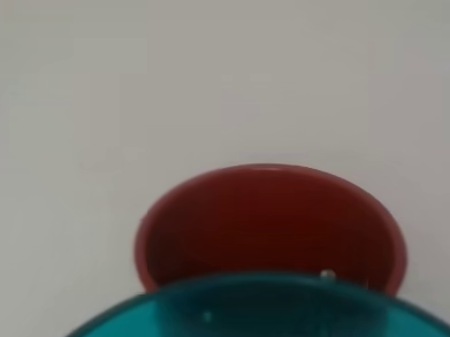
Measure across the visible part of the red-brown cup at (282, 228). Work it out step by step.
Real span ≈ 8.2 cm
Opposite edges: (140, 226), (401, 231)
Span in the image = sqrt((401 - 140)^2 + (231 - 226)^2) = 261 px
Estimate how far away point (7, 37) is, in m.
0.531
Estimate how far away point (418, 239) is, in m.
0.344
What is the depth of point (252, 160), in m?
0.399
